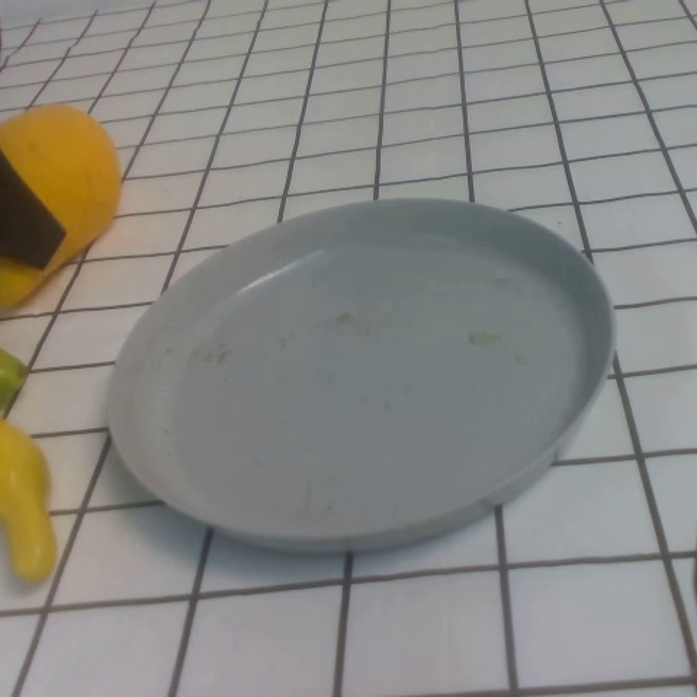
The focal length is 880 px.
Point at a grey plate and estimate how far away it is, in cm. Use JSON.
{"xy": [368, 371], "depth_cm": 36.4}
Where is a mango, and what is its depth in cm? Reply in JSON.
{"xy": [68, 180], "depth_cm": 44.4}
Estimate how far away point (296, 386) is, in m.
0.363
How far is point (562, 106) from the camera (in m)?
0.539
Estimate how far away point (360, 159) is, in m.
0.525
